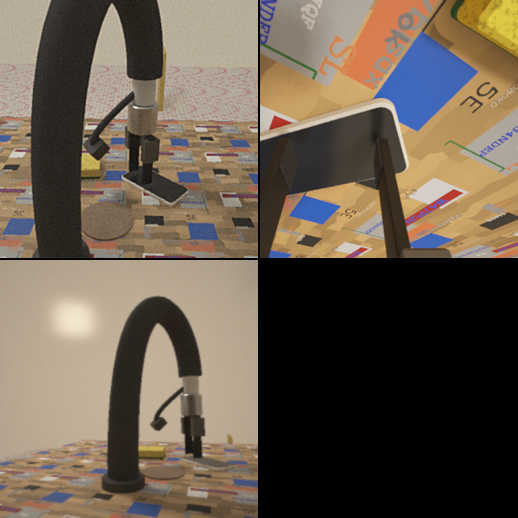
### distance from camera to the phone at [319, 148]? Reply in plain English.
The phone at [319, 148] sits about 4.8 inches away.

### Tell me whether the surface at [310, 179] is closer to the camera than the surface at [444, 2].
no

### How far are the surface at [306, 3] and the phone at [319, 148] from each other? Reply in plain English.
It comes to 3.3 inches.

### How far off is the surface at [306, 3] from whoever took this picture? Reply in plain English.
Close to 3.1 inches.

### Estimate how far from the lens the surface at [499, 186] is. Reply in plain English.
It's roughly 7.5 inches from the lens.

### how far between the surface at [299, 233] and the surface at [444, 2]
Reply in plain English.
Straight line: 10.5 inches.

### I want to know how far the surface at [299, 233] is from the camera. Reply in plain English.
Close to 8.7 inches.

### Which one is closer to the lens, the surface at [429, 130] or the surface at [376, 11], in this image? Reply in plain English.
It looks like the surface at [376, 11] is nearer.

